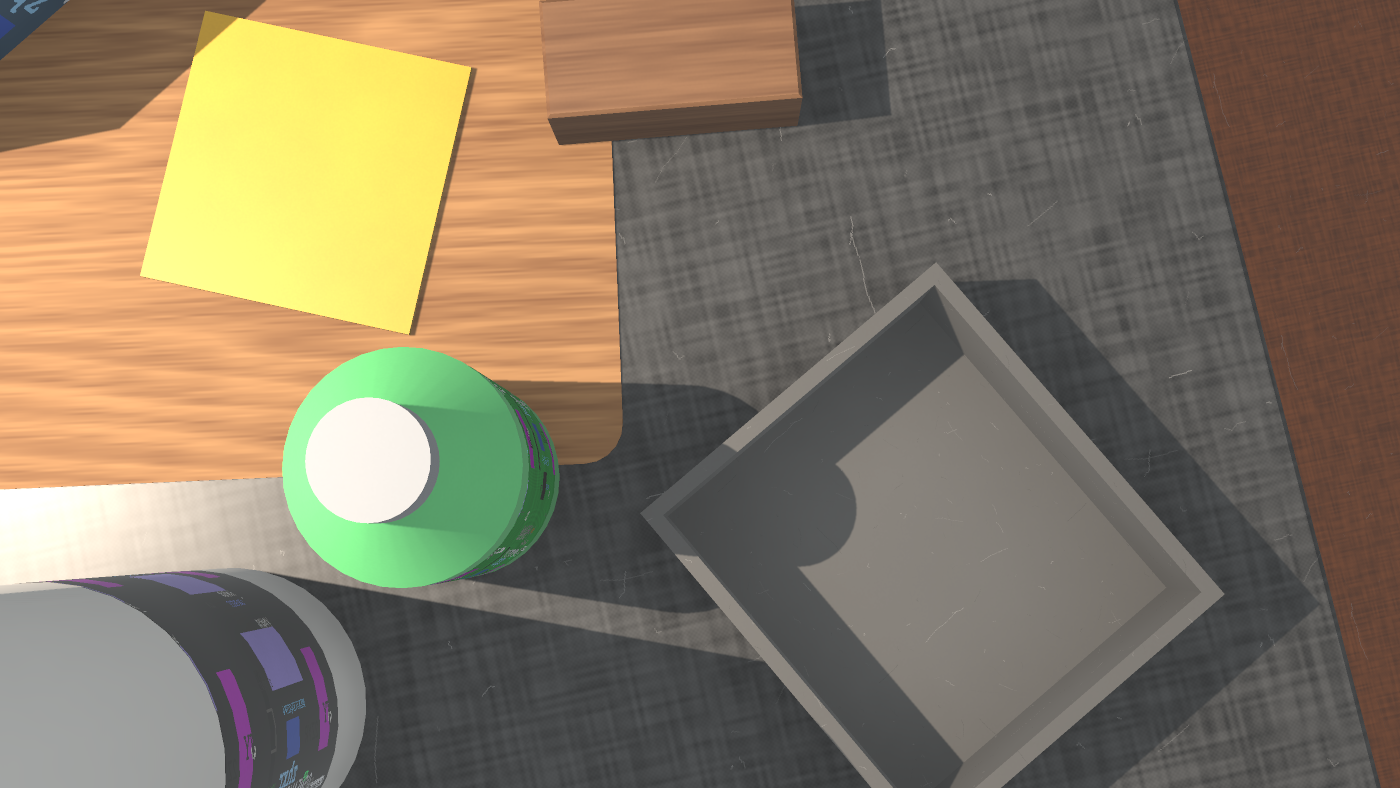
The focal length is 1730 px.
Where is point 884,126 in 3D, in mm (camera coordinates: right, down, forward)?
(60, -87, 563)

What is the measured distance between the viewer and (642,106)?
525 mm

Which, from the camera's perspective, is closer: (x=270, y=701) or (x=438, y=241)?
(x=270, y=701)

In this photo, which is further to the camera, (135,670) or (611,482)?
(611,482)

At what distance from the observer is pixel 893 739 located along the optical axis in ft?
1.786

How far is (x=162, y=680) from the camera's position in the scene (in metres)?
0.374

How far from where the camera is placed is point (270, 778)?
0.437 metres

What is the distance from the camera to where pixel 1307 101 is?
4.403 feet

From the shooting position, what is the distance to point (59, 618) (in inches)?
13.96

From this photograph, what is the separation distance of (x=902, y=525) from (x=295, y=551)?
0.195 metres

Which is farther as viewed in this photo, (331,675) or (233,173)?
(233,173)

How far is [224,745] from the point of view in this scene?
39.7 cm

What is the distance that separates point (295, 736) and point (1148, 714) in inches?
10.41

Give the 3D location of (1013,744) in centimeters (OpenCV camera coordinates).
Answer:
(9.3, 10.4, 51.5)

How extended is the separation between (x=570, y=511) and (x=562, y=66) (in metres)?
0.140

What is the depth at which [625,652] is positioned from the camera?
55.1 centimetres

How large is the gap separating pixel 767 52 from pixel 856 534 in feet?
0.503
